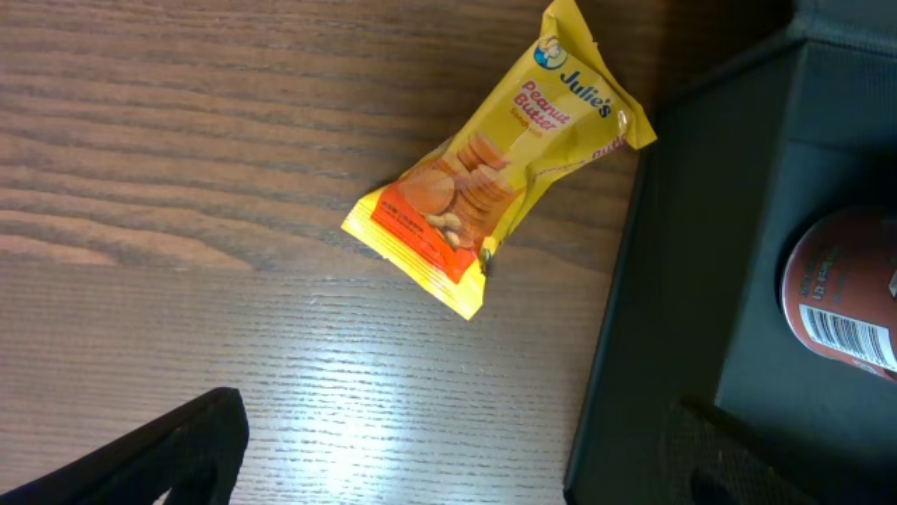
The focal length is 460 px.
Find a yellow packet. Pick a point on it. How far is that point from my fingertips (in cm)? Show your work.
Where the fingertips would meet: at (447, 414), depth ≈ 9.5 cm
Yellow packet: at (558, 114), depth ≈ 16.5 cm
Forward = object depth - fingertip depth = 16.5 - 9.5 = 7.0 cm
Right of the fingertips ≈ 4.0 cm
Down from the fingertips ≈ -8.4 cm
Total distance = sqrt(forward^2 + right^2 + down^2) = sqrt(7.0^2 + 4.0^2 + (-8.4)^2) = 11.6 cm
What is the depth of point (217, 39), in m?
0.190
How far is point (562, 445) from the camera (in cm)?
21.0
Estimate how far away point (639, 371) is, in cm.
17.1
